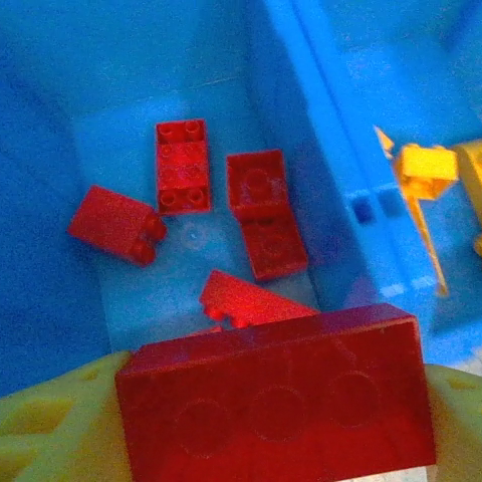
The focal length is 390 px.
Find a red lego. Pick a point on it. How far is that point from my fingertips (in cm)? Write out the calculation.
Where the fingertips would meet: pixel (279, 384), depth ≈ 9.3 cm
Red lego: pixel (317, 397), depth ≈ 8.0 cm
Ahead = object depth − fingertip depth = 8.0 − 9.3 = -1.3 cm
Right of the fingertips ≈ 0.8 cm
Down from the fingertips ≈ -0.2 cm
Total distance = √(ahead² + right² + down²) = √((-1.3)² + 0.8² + (-0.2)²) = 1.5 cm
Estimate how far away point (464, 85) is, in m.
0.282
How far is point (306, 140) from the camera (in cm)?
16.4
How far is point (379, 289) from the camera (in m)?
0.131
